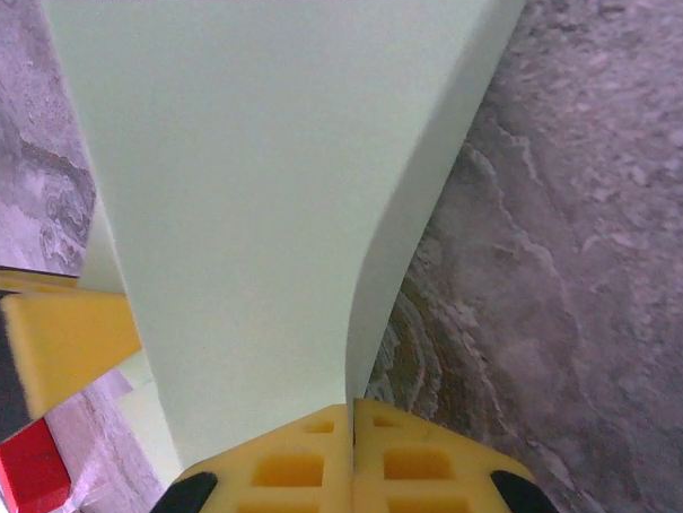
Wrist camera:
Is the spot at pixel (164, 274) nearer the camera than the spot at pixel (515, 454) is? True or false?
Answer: False
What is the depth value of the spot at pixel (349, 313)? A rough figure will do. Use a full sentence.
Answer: The z-distance from the camera to the spot at pixel (349, 313) is 105mm.
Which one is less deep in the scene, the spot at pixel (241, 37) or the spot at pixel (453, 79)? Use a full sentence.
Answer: Measured from the camera, the closer of the spot at pixel (241, 37) and the spot at pixel (453, 79) is the spot at pixel (453, 79).
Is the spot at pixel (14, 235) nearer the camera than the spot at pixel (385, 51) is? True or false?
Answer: False
